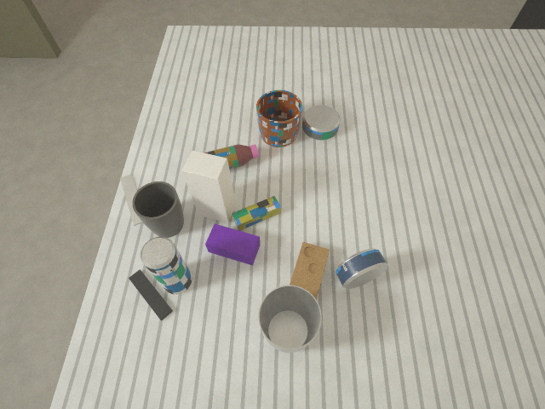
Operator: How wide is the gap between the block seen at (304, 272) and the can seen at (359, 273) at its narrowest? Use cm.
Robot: approximately 2.2 centimeters
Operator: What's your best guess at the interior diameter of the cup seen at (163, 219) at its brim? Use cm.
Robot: approximately 7.2 centimeters
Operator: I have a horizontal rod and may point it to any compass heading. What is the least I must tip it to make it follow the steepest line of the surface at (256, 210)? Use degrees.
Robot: approximately 1 degree
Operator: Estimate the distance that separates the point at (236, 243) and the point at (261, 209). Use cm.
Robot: approximately 9.2 centimeters
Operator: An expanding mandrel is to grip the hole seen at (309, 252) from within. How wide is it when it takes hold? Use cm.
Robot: approximately 2.1 centimeters
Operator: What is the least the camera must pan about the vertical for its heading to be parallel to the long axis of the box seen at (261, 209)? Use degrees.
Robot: approximately 65 degrees
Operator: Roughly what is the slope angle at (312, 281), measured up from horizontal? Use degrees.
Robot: approximately 0 degrees
